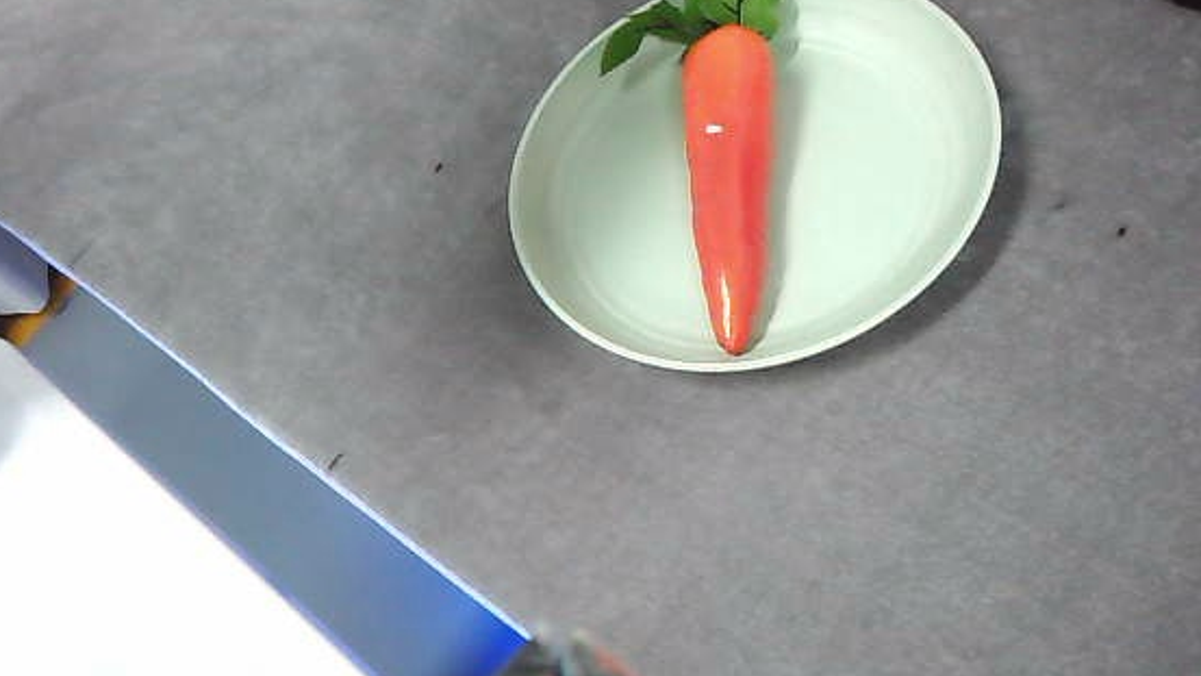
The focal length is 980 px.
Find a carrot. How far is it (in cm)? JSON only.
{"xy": [728, 20], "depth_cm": 41.9}
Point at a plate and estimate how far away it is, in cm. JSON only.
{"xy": [887, 118], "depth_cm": 40.9}
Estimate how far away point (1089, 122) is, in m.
0.386
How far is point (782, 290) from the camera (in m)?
0.396
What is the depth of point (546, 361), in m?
0.420
